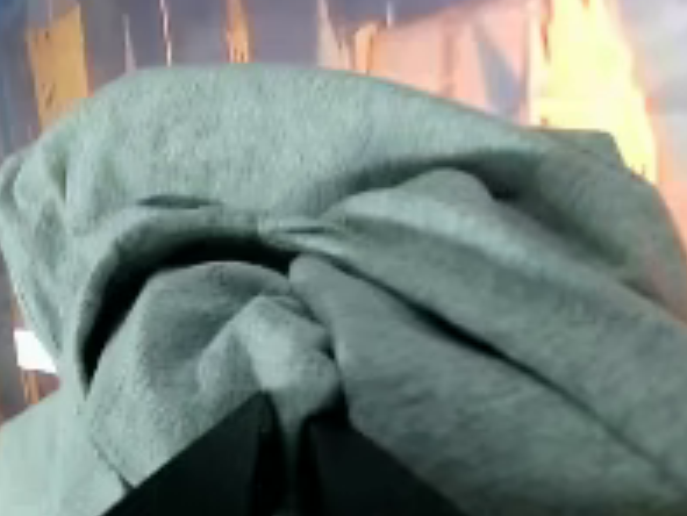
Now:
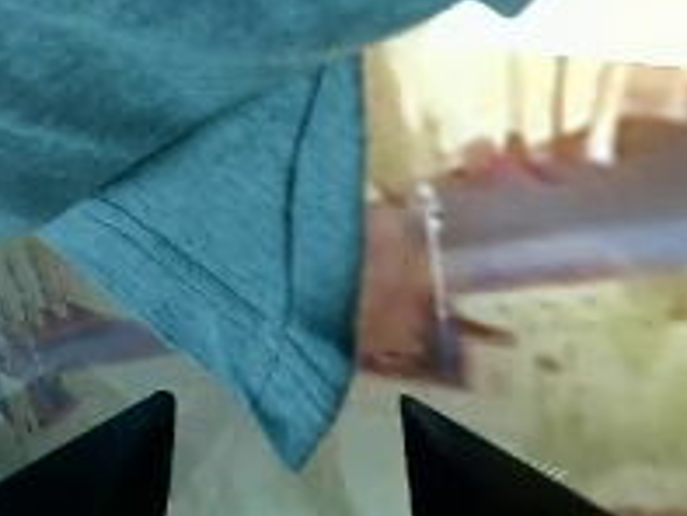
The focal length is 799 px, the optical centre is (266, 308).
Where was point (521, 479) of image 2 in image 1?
on the gripper
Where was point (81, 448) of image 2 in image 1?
on the gripper
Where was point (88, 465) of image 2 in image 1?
on the gripper
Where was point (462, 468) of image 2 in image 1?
on the gripper
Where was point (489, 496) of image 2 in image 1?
on the gripper
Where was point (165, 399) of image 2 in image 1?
on the gripper
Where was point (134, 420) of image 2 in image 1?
on the gripper
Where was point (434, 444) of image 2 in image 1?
on the gripper
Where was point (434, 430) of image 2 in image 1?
on the gripper
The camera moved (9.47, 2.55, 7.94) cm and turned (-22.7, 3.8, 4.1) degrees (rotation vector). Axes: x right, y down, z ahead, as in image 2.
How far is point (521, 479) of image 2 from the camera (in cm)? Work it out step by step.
Same point in image 1: it moves with the camera, so can't triangulate
Depth by eye ≈ 15.5 cm
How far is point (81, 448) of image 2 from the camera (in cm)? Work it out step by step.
Same point in image 1: it moves with the camera, so can't triangulate
Depth by eye ≈ 15.4 cm
